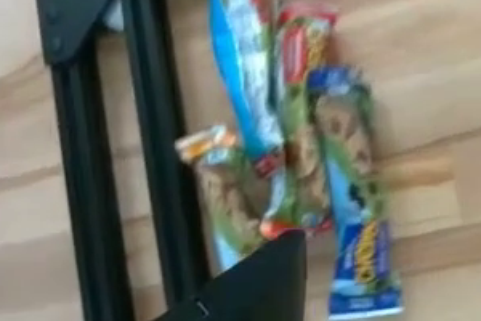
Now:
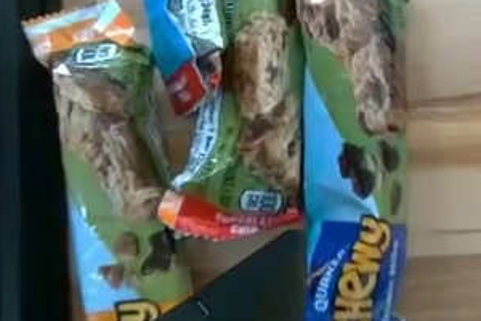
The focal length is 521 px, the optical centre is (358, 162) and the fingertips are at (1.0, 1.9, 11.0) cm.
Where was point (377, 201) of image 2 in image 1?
[369, 211]
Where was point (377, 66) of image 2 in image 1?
[361, 143]
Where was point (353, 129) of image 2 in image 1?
[353, 176]
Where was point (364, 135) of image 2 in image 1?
[358, 179]
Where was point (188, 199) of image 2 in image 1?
[274, 223]
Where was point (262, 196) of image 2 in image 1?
[311, 217]
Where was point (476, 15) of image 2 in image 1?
[414, 105]
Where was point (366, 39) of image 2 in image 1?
[353, 131]
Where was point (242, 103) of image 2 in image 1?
[297, 171]
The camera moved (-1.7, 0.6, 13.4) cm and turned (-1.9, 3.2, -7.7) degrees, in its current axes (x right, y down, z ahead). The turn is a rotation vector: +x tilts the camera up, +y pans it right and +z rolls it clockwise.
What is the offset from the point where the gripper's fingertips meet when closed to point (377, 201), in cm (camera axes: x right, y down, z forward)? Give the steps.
Match in image 1: (369, 211)
Lens distortion: small
Corrected for the turn = (369, 211) rotated by (1.9, -3.2, 7.7) degrees = (334, 193)
Parallax in x = 334 - 377 = -43 px
Pixels from centre = 334 - 358 = -24 px
Depth = (focal length * move right - pixels from centre * move ahead) / parallax = (521 * (-1.7) - (-24) * 13.4) / (-43) = (-885.7 - (-321.6)) / (-43) = -564.1 / (-43) = 13.1 cm
Right of the camera = (x - centre x) * depth / focal length = (377 - 358) * 13.1 / 521 = 0.5 cm
Down from the camera = (y - centre y) * depth / focal length = (201 - 162) * 13.1 / 521 = 1.0 cm
From the fingertips = (right, down, depth) - fingertips = (0.5, 1.0, 13.1) - (1.0, 1.9, 11.0) = (-0.5, -0.9, 2.1) cm
Between the fingers? no
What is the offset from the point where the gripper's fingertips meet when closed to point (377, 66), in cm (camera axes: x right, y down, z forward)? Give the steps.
Match in image 1: (361, 143)
Lens distortion: small
Corrected for the turn = (361, 143) rotated by (1.9, -3.2, 7.7) degrees = (336, 124)
Parallax in y = 124 - 66 = 58 px
Pixels from centre = 124 - 162 = -38 px
Depth = (focal length * move down - pixels from centre * move ahead) / parallax = (521 * 0.6 - (-38) * 13.4) / 58 = (312.6 - (-509.2)) / 58 = 821.8 / 58 = 14.2 cm
Right of the camera = (x - centre x) * depth / focal length = (377 - 358) * 14.2 / 521 = 0.5 cm
Down from the camera = (y - centre y) * depth / focal length = (66 - 162) * 14.2 / 521 = -2.6 cm
From the fingertips = (right, down, depth) - fingertips = (0.5, -2.6, 14.2) - (1.0, 1.9, 11.0) = (-0.5, -4.5, 3.2) cm
Between the fingers? no
